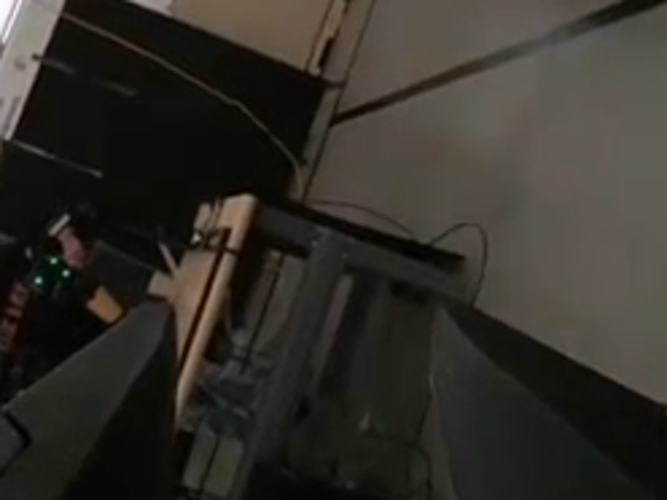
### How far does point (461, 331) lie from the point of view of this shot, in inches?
3.8 in

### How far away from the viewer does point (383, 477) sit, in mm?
3039 mm

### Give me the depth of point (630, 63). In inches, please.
109.0 in

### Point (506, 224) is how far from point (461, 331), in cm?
307.4 cm

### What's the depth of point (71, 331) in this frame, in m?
3.572 m

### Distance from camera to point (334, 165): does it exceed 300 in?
no

